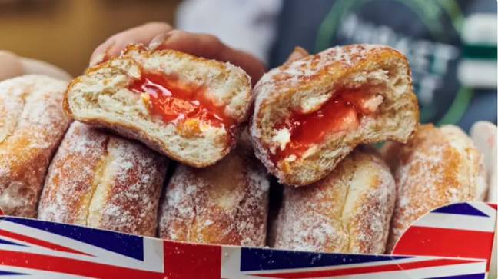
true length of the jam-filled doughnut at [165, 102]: 85 mm
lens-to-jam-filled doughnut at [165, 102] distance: 422 mm
